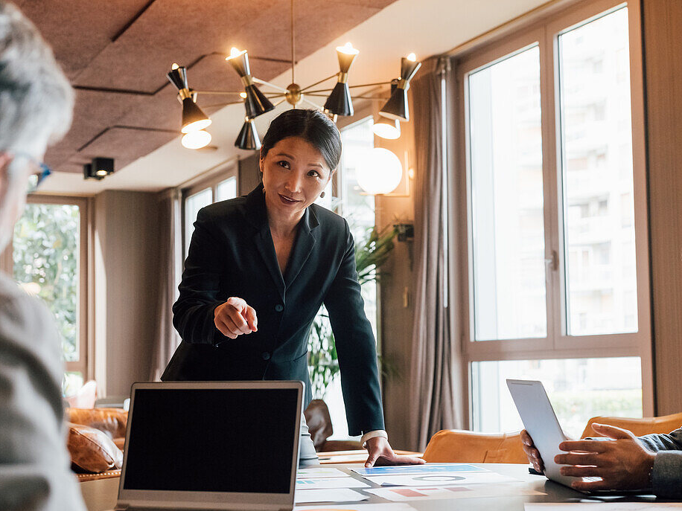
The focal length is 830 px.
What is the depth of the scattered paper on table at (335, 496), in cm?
160.4
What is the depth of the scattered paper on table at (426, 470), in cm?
202.1
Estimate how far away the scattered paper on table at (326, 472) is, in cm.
197.3
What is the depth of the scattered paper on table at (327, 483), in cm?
177.4
